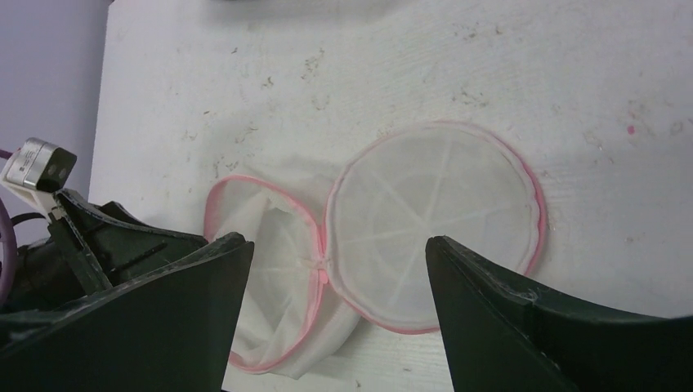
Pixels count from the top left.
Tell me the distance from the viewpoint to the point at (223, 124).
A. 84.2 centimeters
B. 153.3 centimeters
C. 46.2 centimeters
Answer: C. 46.2 centimeters
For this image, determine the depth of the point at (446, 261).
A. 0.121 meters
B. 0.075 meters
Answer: A. 0.121 meters
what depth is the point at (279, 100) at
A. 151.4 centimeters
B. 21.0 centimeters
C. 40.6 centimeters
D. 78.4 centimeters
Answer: C. 40.6 centimeters
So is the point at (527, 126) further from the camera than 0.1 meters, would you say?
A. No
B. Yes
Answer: B. Yes
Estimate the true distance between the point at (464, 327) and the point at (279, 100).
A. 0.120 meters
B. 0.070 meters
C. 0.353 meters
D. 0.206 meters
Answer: C. 0.353 meters
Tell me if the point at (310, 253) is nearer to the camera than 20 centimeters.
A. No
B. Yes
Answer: A. No
